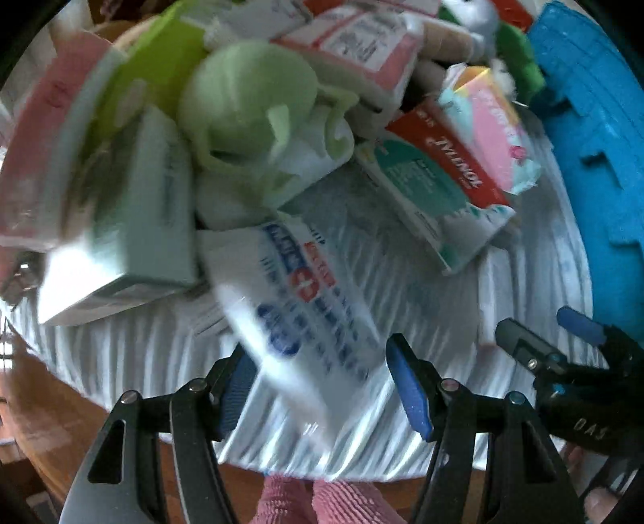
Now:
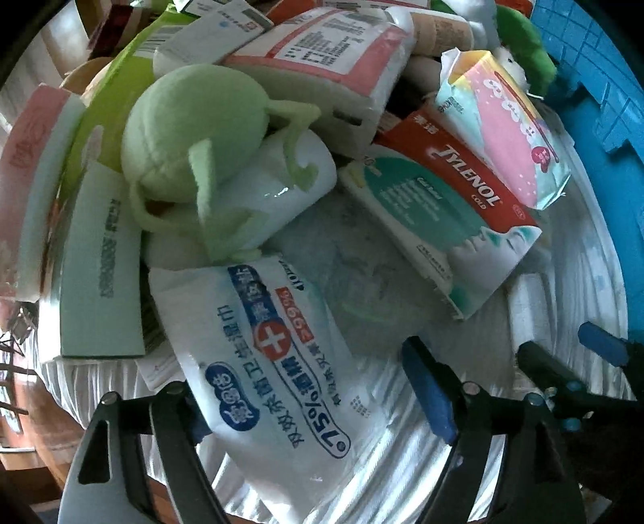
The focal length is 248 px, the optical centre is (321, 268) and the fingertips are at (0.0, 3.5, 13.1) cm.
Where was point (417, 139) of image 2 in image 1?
[419, 129]
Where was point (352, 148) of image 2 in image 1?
[369, 130]
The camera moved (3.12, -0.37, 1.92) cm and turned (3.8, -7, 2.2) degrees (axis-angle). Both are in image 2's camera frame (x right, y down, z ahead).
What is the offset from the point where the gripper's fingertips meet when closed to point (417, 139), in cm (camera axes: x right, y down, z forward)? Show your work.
In image 1: (419, 129)
Lens distortion: too large to triangulate
Estimated depth ~ 12.2 cm
Right of the camera ~ 5.6 cm
Down from the camera ~ -7.5 cm
Offset = (right, down, depth) - fingertips = (5.6, -7.5, 12.2) - (0.0, 3.5, 13.1) = (5.6, -11.0, -0.9) cm
Is that point where the fingertips would close? no
